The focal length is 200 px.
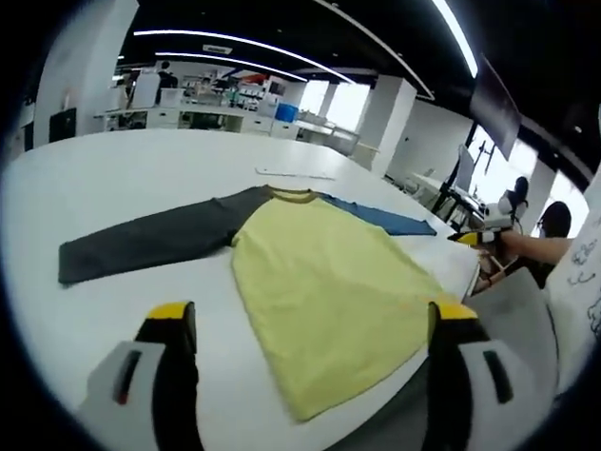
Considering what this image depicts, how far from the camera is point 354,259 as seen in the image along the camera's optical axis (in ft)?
1.119

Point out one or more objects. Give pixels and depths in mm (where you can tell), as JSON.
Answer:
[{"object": "white table", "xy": [111, 168]}, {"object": "garment", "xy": [320, 273], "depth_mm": 289}]

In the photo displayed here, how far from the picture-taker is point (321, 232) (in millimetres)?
382

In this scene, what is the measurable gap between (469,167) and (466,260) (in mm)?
713

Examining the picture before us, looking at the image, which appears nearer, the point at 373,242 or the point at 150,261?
the point at 150,261

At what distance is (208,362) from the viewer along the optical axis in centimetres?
14.1

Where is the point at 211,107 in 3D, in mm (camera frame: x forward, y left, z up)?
(2258, 1274, 1644)

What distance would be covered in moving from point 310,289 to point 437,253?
424 millimetres

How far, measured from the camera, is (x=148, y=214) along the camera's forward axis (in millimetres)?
273

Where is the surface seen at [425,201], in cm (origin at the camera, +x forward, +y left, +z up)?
(231.1, -168.0, 32.0)

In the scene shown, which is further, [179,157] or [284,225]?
[179,157]

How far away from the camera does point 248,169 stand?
55.9cm

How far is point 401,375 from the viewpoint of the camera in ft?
0.549

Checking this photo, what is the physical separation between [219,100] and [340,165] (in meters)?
3.225

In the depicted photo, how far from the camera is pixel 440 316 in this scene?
7.7 cm

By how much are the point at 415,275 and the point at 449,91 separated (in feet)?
16.465

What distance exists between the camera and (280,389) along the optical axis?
0.139 meters

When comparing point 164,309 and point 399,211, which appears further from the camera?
point 399,211
